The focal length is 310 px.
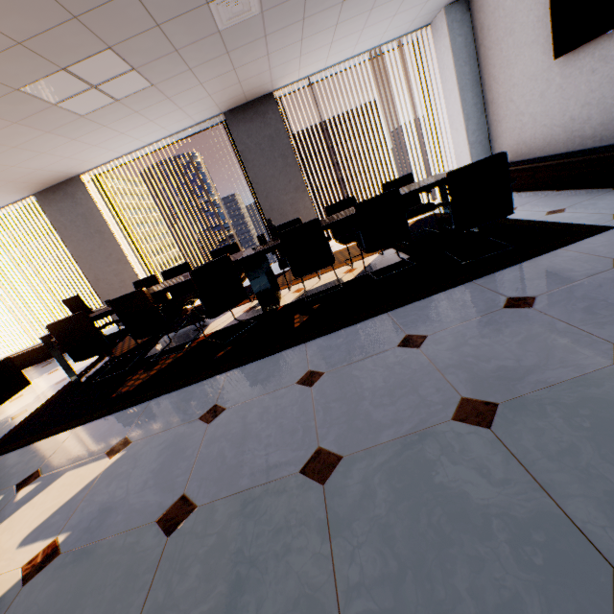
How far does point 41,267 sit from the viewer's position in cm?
6309

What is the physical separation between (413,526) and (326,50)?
19.9 feet

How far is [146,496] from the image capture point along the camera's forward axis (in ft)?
5.52

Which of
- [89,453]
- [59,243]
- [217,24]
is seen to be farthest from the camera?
[59,243]

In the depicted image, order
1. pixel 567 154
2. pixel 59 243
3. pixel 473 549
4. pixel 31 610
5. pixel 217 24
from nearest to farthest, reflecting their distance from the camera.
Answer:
pixel 473 549 < pixel 31 610 < pixel 217 24 < pixel 567 154 < pixel 59 243

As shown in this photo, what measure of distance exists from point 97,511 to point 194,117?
5.80m

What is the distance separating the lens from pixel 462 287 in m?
2.56

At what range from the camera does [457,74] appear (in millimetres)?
5273

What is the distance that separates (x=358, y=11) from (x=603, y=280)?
4419 millimetres

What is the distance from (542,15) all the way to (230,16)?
3.93 meters

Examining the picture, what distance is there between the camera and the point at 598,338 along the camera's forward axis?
5.02ft

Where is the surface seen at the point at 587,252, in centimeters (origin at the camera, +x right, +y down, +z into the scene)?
(212, -41, 232)

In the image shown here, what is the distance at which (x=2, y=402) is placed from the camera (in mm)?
4535

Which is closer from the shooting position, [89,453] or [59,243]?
[89,453]

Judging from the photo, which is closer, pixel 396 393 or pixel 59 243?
pixel 396 393

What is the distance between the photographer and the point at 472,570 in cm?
90

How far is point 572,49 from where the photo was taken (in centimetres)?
364

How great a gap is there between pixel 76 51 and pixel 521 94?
570 cm

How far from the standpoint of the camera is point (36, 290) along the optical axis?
64562 millimetres

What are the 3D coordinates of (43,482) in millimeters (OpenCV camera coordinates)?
(-1885, 1253, 2197)

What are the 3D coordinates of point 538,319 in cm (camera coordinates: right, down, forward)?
(138, 8, 182)

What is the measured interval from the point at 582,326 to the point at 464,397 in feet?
2.60

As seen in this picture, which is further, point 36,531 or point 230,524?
point 36,531
